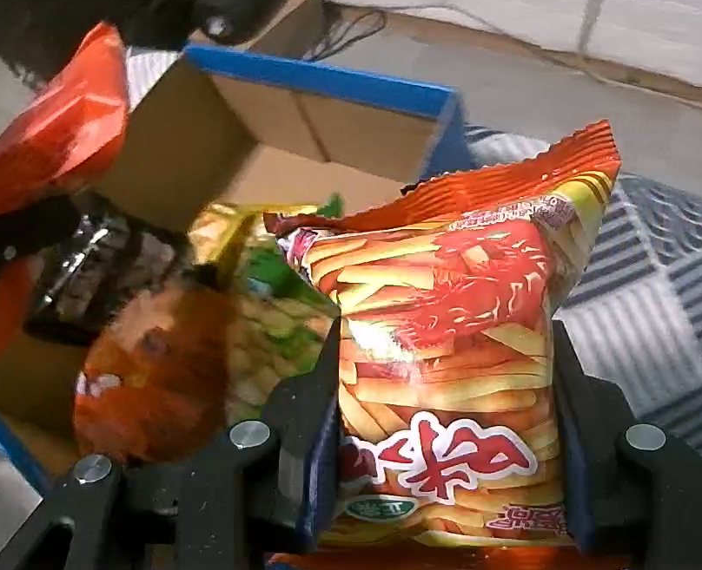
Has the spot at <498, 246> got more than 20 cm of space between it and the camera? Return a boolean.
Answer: False
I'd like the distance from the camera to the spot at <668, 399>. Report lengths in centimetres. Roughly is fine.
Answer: 28 cm.
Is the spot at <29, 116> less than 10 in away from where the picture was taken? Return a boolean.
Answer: True
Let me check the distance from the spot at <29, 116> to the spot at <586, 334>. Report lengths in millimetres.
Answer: 304 mm.
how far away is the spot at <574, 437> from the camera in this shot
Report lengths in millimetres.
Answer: 80 mm.
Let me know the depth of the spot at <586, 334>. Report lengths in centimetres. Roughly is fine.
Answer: 30 cm.
